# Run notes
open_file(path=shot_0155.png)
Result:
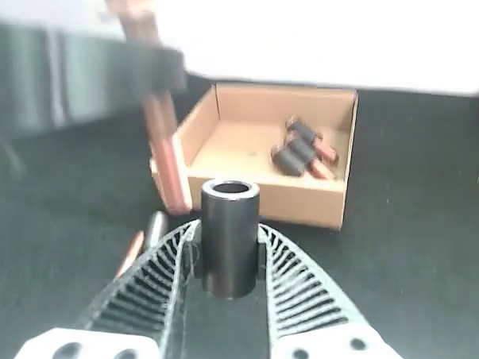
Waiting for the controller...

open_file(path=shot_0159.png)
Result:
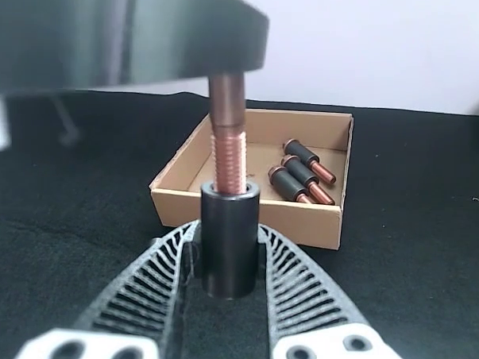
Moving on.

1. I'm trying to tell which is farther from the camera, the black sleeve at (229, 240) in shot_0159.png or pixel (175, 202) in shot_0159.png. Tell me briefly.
Pixel (175, 202) in shot_0159.png sits farther back.
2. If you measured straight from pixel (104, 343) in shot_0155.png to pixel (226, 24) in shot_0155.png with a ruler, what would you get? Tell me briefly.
About 46.7 centimeters.
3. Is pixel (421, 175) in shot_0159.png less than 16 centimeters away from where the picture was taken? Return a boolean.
False
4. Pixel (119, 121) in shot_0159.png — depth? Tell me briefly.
It's roughly 50.6 centimeters from the lens.
